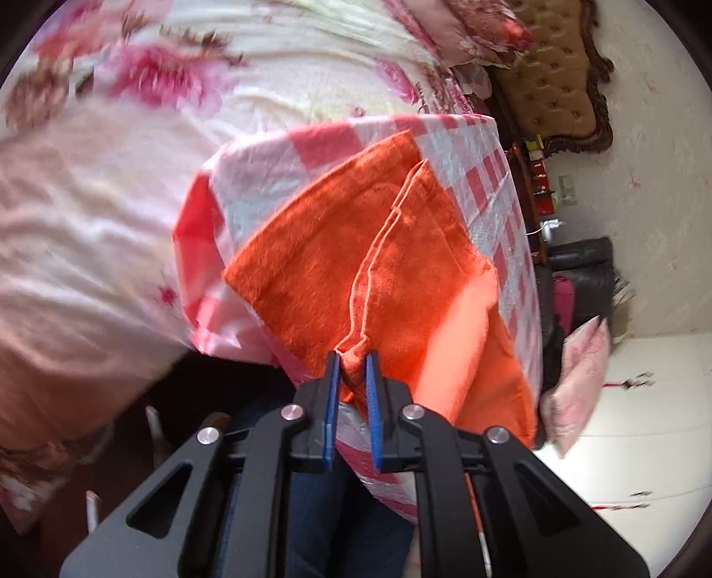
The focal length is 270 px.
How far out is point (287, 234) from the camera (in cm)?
11.9

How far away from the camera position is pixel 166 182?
175 millimetres

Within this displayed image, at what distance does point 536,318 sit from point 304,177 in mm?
713

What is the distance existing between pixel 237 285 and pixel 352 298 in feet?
0.188

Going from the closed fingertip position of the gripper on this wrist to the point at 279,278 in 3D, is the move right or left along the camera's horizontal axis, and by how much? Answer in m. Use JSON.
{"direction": "left", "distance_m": 0.033}

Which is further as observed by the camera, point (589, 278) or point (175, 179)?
point (589, 278)

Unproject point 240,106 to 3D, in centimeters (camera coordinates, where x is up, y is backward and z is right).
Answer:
(19.7, -22.3, -12.0)

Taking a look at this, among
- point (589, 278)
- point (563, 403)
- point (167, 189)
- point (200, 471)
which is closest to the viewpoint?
point (200, 471)

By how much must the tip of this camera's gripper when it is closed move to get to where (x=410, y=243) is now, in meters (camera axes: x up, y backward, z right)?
(0.067, -0.044, 0.037)

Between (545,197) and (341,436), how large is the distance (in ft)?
4.677

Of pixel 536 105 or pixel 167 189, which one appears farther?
pixel 536 105

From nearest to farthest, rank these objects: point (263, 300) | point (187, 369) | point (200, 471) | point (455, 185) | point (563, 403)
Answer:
1. point (200, 471)
2. point (263, 300)
3. point (187, 369)
4. point (455, 185)
5. point (563, 403)

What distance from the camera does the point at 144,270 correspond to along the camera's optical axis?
0.166 metres

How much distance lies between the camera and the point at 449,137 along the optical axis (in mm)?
268

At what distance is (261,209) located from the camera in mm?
114

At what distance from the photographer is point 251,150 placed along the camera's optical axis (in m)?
0.111

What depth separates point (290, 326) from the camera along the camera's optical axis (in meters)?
0.121

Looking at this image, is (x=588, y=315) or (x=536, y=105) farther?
(x=588, y=315)

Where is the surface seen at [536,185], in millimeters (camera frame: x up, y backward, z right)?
(530, -1065, 893)

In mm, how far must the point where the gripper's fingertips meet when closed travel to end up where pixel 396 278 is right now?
58

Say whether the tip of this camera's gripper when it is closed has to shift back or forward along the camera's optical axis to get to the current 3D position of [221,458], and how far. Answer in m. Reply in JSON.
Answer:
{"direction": "back", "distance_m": 0.071}

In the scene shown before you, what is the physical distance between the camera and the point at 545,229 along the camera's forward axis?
1098 millimetres

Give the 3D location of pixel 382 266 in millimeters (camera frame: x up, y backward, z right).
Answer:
(15, -156, 16)

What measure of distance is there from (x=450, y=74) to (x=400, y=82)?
20.18 inches

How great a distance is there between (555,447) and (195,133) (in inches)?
71.41

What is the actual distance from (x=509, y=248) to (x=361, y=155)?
35.6 centimetres

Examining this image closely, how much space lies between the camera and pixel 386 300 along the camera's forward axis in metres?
0.153
